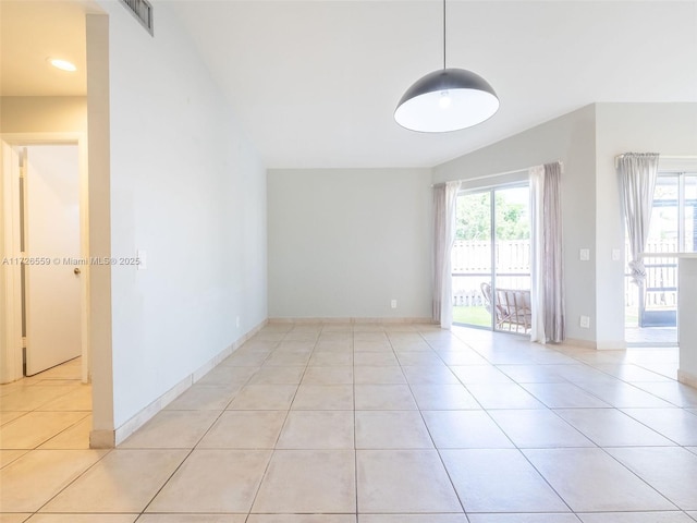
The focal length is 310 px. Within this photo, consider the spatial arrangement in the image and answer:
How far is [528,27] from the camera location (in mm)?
2566

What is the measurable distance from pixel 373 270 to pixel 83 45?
4341 millimetres

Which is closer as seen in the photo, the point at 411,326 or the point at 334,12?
the point at 334,12

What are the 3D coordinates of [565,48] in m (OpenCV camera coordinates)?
(1.96, -1.93, 2.79)

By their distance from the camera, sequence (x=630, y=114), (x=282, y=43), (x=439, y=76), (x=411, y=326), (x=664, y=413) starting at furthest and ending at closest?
(x=411, y=326)
(x=630, y=114)
(x=282, y=43)
(x=664, y=413)
(x=439, y=76)

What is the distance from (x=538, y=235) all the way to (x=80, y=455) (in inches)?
192

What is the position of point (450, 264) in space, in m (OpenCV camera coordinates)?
(1.65, 0.04, 5.00)

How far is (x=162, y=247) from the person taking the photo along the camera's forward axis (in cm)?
232

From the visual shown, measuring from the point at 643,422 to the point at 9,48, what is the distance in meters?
5.13

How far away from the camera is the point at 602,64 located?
3.01 meters

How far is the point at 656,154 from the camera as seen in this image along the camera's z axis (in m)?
3.61

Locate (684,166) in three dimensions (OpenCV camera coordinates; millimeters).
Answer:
(4075, -1156, 3746)

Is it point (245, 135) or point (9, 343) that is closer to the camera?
point (9, 343)

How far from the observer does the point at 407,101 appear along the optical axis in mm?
1803

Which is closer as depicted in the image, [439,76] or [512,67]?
[439,76]

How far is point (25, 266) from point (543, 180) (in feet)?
19.2

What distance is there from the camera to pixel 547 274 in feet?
13.0

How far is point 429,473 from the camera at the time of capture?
1581 millimetres

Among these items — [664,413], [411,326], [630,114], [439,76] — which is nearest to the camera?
[439,76]

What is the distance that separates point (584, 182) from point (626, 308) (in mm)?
1626

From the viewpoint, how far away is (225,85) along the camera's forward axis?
10.8 ft

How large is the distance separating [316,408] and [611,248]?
3.80 metres

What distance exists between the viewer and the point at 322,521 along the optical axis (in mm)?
1293
